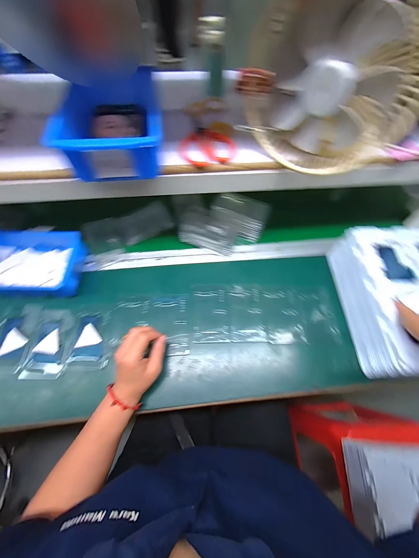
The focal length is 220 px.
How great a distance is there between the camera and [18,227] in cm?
60.0

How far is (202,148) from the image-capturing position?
0.363m

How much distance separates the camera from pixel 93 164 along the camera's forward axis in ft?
0.983

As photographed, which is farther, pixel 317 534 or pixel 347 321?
pixel 347 321

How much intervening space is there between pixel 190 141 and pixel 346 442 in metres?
0.797

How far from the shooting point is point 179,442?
45.0cm

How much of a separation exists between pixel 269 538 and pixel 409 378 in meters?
0.315

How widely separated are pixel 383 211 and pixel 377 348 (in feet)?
1.822

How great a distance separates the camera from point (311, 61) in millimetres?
250

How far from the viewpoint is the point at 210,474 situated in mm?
277

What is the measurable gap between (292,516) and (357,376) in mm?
309

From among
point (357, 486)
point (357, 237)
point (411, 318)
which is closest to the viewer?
point (411, 318)

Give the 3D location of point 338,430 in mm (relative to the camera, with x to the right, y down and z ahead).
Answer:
(365, 429, 625)

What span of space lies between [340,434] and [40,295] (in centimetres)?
84.1

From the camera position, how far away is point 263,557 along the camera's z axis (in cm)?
15.1

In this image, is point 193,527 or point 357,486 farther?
point 357,486

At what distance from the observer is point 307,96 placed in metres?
0.278

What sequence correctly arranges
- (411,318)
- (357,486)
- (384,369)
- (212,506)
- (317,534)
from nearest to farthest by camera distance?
1. (317,534)
2. (212,506)
3. (411,318)
4. (384,369)
5. (357,486)

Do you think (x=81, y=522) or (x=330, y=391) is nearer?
(x=81, y=522)

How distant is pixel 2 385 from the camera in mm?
406

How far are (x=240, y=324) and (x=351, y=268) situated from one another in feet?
0.865

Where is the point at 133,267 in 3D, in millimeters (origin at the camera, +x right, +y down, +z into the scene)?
(-183, -27, 532)

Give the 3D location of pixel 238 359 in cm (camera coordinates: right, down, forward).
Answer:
(5.8, 15.9, 43.8)
